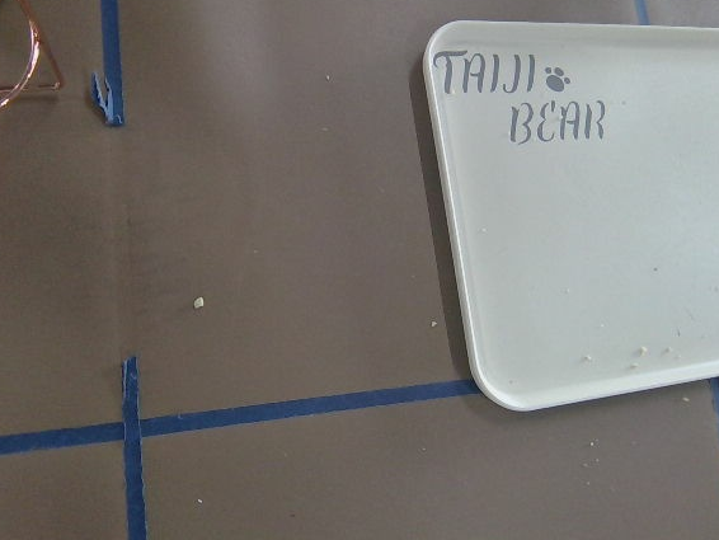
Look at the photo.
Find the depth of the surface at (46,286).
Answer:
About 0.322 metres
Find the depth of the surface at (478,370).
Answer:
About 0.375 metres
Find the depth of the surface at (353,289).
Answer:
About 0.370 metres
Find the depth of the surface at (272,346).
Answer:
About 0.350 metres
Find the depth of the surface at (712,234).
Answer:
About 0.454 metres
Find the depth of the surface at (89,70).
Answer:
About 0.347 metres
